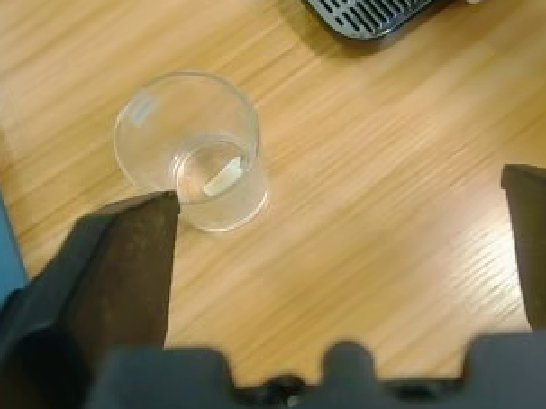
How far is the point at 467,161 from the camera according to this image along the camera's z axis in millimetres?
344

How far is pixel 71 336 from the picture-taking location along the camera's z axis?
0.08m

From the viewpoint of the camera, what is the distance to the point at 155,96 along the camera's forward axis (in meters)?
0.30

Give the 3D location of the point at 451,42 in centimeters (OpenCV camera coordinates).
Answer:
(12.4, -11.2, 36.6)

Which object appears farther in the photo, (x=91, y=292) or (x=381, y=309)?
(x=381, y=309)

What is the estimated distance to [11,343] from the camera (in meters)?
0.08

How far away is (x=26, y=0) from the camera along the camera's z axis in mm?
398

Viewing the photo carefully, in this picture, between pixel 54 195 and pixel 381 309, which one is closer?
pixel 381 309

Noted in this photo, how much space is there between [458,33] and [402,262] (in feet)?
0.55

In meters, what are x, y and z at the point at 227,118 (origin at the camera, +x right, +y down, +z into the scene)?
(-0.028, -0.055, 0.351)

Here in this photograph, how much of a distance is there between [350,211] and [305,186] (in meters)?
0.03

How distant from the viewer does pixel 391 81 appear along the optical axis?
362 mm

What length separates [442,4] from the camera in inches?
14.21

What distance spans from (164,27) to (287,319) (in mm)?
216

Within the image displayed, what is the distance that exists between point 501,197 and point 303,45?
168 mm

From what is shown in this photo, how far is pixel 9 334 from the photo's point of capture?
78mm

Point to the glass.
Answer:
(191, 150)

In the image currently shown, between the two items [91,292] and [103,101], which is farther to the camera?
[103,101]
